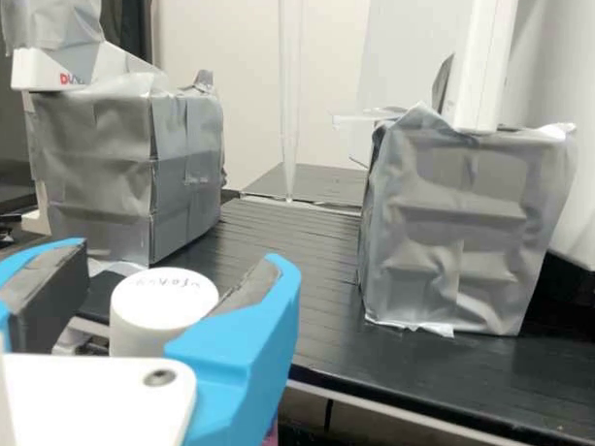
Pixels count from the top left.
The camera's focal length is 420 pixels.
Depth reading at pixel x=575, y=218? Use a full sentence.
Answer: In this image, the depth of pixel x=575, y=218 is roughly 24.0 centimeters.
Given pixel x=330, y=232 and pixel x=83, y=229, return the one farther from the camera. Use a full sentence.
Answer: Comparing pixel x=83, y=229 and pixel x=330, y=232, the more distant object is pixel x=330, y=232.
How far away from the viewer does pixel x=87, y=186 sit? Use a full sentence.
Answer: The camera sees pixel x=87, y=186 at a depth of 28.6 centimeters.
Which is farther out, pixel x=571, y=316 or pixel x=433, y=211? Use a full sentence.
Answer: Of pixel x=571, y=316 and pixel x=433, y=211, the one sitting further away is pixel x=571, y=316.
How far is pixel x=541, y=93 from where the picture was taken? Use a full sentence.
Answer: Pixel x=541, y=93 sits 26.3 centimeters from the camera.
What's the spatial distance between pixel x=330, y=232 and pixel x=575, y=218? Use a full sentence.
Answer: The Euclidean distance from pixel x=330, y=232 to pixel x=575, y=218 measures 19.7 centimeters.
